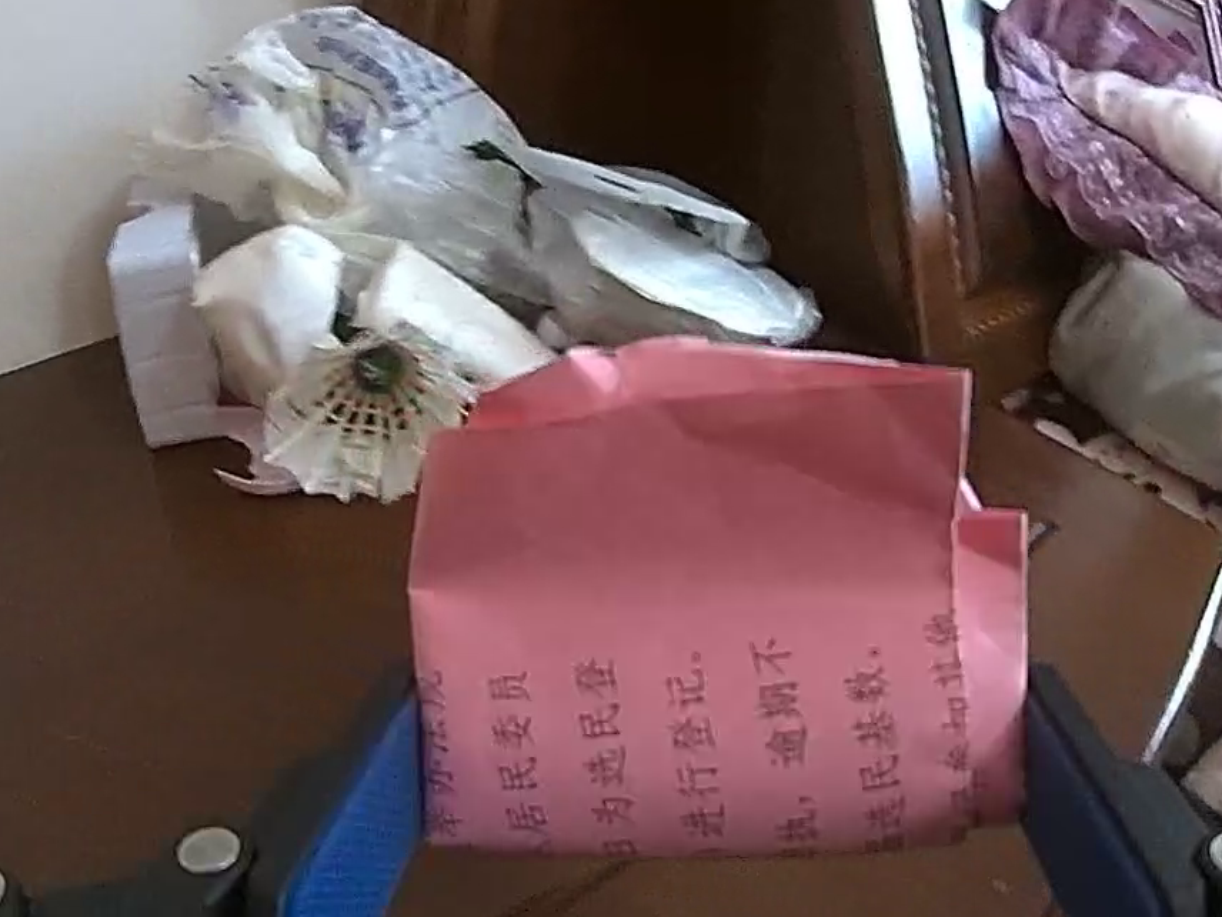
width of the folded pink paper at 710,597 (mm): 77
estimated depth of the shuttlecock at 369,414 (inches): 10.5
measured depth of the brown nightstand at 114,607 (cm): 20.1
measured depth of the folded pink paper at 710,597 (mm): 104
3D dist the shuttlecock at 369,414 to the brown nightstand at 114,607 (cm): 10.4
